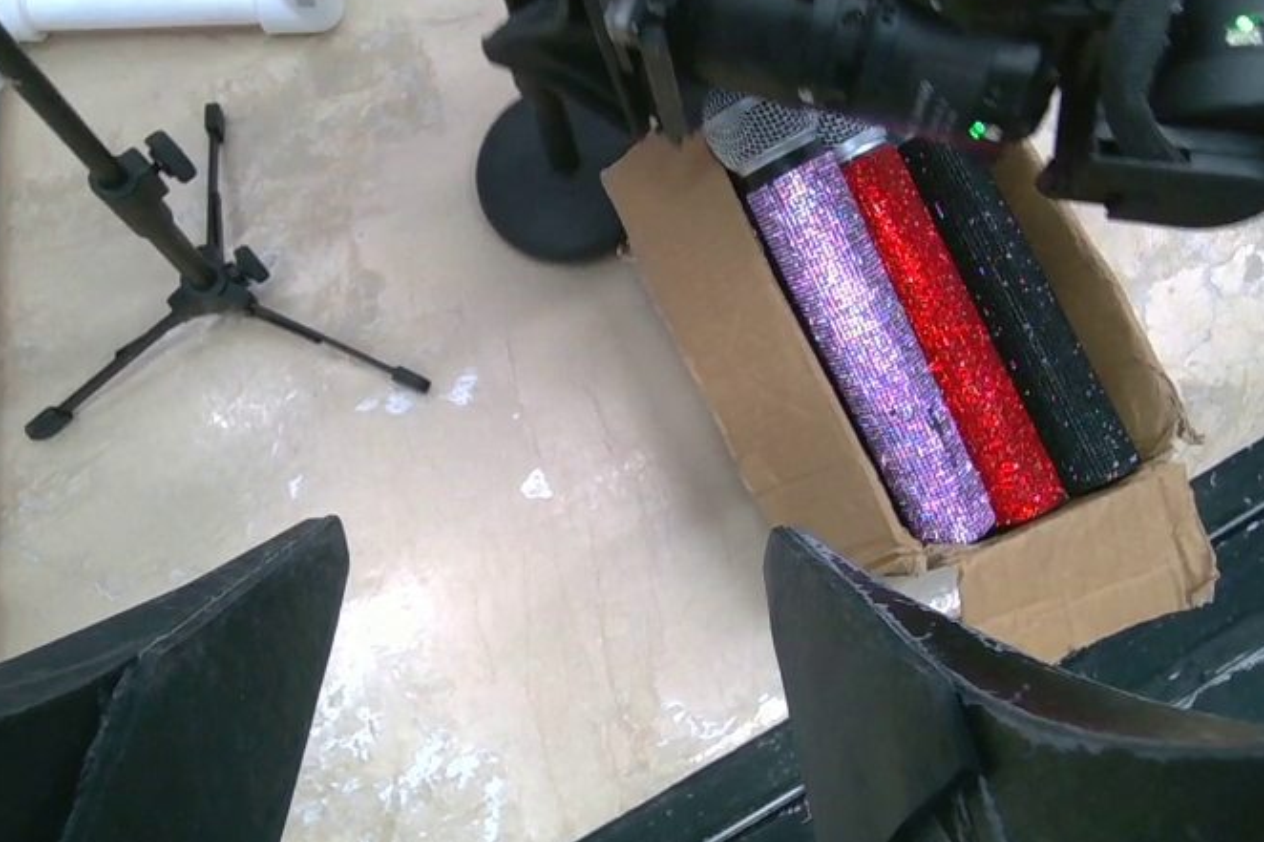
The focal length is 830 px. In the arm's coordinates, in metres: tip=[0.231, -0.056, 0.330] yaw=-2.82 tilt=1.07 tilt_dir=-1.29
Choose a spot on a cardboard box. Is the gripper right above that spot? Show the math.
Cardboard box: pixel (1104, 568)
Spot straight below the gripper: (536, 578)
Error right in the picture ≈ 0.246 m
Error up in the picture ≈ 0.001 m
Picture right, in the arm's axes = (cos(yaw), sin(yaw)) = (cos(-2.82), sin(-2.82)) = (-0.949, -0.316)
Picture up, in the arm's axes = (-sin(yaw), cos(yaw)) = (0.316, -0.949)
Move = error right × picture right + error up × picture up = 0.246 × (-0.949, -0.316) + 0.001 × (0.316, -0.949) = (-0.233, -0.079) m
Target = tip + move = (0.231, -0.056) + (-0.233, -0.079) = (-0.002, -0.135) m
Distance to move = √((-0.233)² + (-0.079)²) = 0.246 m
Lined up (within 0.02 m)? 0.246 ≥ 0.02, so no
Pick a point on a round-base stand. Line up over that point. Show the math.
Round-base stand: pixel (547, 210)
Spot straight below the gripper: (536, 578)
Error right in the picture ≈ 0.002 m
Error up in the picture ≈ 0.210 m
Picture right, in the arm's axes = (cos(yaw), sin(yaw)) = (cos(-2.82), sin(-2.82)) = (-0.949, -0.316)
Picture up, in the arm's axes = (-sin(yaw), cos(yaw)) = (0.316, -0.949)
Move = error right × picture right + error up × picture up = 0.002 × (-0.949, -0.316) + 0.210 × (0.316, -0.949) = (0.064, -0.200) m
Target = tip + move = (0.231, -0.056) + (0.064, -0.200) = (0.295, -0.256) m
Distance to move = √(0.064² + (-0.200)²) = 0.210 m
Lined up to begin with (within 0.02 m)? 0.210 ≥ 0.02, so no
